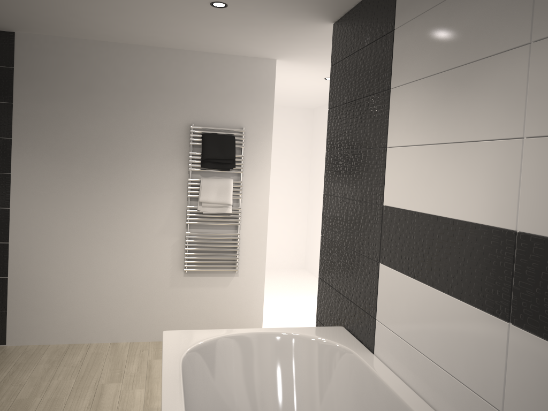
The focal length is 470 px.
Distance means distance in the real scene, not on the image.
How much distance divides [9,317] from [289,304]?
2.87 m

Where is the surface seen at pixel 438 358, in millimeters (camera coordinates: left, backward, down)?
(-620, -1794, 637)

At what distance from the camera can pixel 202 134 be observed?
406 centimetres

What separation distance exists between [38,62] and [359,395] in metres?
3.42

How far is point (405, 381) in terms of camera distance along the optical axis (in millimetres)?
2018

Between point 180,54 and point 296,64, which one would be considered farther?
point 296,64

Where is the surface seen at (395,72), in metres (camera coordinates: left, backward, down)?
(-0.57, -2.23, -0.55)

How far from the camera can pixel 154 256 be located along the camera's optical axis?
4.09m

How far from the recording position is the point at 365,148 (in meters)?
2.52

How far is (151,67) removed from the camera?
13.1 ft

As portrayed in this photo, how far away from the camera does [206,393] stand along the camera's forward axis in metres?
2.28

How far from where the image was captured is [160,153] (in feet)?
13.3

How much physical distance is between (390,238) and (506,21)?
3.45 feet

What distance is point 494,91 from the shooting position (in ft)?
5.07

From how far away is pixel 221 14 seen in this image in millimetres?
3050

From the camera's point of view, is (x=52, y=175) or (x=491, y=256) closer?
(x=491, y=256)

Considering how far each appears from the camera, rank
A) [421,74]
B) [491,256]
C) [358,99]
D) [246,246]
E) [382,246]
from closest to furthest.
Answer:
[491,256], [421,74], [382,246], [358,99], [246,246]

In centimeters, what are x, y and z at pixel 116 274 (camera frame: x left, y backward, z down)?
(134, -402, 72)

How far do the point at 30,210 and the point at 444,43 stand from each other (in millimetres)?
3393

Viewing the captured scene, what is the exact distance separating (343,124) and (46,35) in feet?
8.46

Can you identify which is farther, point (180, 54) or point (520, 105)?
point (180, 54)

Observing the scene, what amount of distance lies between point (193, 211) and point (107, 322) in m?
1.19

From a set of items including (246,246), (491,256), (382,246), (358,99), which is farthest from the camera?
(246,246)
